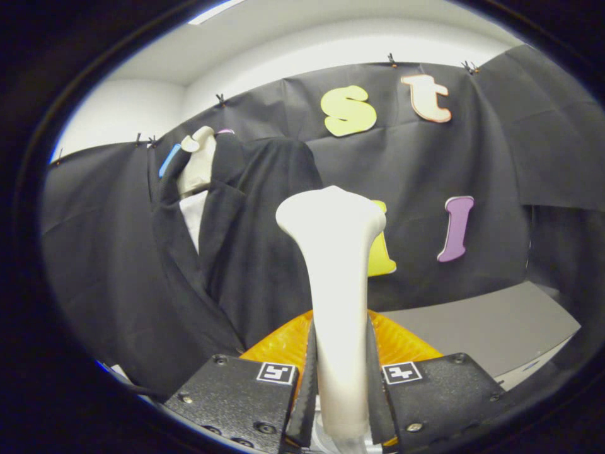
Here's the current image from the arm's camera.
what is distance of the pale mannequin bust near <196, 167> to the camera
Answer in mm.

344 mm

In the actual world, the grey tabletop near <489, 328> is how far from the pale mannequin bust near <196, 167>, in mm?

721 mm

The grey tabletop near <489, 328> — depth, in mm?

253 mm

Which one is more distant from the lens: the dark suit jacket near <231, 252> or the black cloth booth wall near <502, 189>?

The black cloth booth wall

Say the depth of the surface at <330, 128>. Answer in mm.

647 mm

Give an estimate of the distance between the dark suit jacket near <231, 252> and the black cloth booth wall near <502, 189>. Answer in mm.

905 mm

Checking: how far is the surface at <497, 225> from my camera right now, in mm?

540 mm

